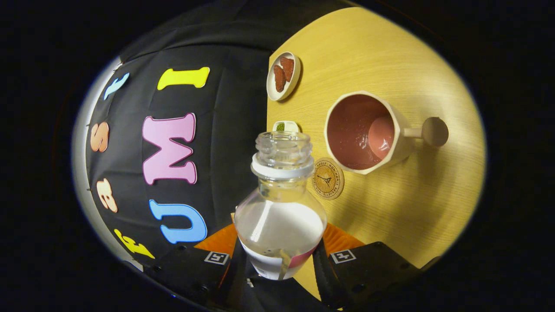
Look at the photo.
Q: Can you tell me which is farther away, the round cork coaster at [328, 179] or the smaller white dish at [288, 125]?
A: The smaller white dish, I'd say.
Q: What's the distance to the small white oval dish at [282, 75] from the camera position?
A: Maybe 36.1 cm.
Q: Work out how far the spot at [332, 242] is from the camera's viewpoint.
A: That's 8.3 cm.
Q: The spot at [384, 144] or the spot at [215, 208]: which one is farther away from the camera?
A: The spot at [215, 208] is farther.
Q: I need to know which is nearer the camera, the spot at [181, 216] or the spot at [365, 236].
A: Should be the spot at [365, 236].
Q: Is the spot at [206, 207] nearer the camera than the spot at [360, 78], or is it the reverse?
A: Going with the spot at [360, 78].
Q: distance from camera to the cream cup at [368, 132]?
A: Looks like 16.3 cm.
